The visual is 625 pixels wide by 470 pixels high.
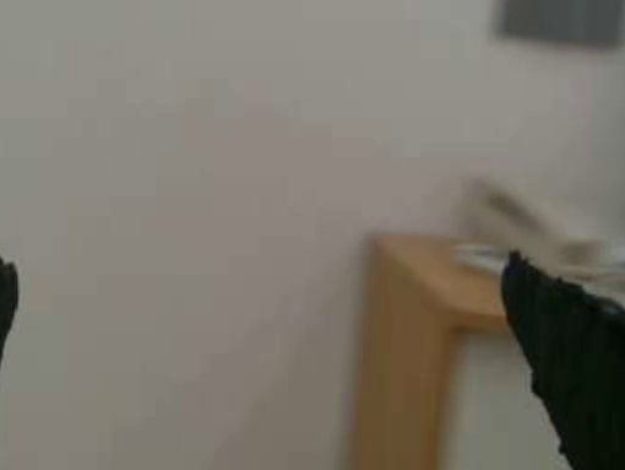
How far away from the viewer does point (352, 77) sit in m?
0.819

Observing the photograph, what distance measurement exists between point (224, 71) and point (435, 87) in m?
0.279

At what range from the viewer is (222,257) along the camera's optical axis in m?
0.833

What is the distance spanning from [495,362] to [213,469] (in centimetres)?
48.6

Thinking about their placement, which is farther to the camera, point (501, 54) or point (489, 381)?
point (501, 54)

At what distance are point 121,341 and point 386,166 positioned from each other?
0.415 meters

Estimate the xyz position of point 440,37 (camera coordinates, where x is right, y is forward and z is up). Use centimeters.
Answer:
(16.2, 82.7, 19.2)

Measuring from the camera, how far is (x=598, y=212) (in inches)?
35.43

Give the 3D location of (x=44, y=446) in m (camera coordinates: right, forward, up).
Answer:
(-0.401, 0.839, -0.237)

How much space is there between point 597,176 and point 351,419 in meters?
0.416

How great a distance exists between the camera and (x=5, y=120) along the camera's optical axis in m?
0.757

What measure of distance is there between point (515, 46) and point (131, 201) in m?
0.530

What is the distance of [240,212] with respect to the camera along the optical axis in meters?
0.826

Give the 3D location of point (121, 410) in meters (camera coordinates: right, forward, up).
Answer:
(-0.282, 0.848, -0.194)

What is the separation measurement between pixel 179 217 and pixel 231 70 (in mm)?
164

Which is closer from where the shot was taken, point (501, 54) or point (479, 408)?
point (479, 408)

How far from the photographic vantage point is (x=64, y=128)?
0.771 m

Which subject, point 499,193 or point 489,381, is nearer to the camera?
point 489,381

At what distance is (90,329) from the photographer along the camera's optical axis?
0.821 m

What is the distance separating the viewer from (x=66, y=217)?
31.13 inches

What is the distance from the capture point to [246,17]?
786 mm
